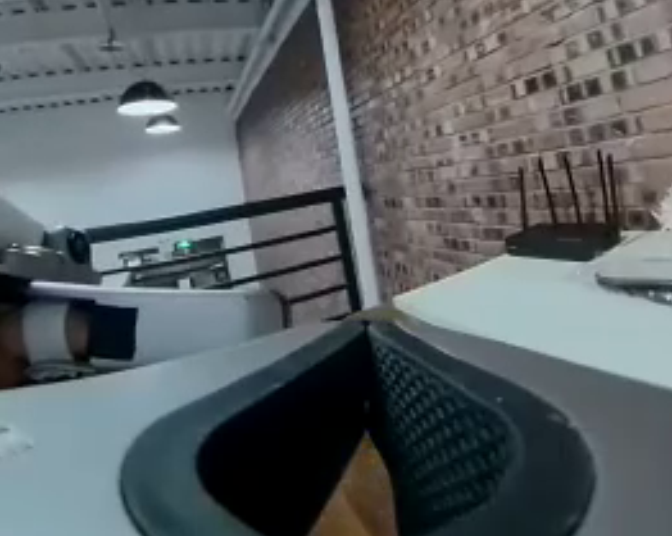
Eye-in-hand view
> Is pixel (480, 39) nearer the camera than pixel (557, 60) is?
No.
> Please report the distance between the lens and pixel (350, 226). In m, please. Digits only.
2.22
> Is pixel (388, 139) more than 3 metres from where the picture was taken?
No.
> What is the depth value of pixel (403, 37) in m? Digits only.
1.50
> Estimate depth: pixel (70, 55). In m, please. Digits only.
3.50
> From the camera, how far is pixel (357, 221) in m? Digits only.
2.13
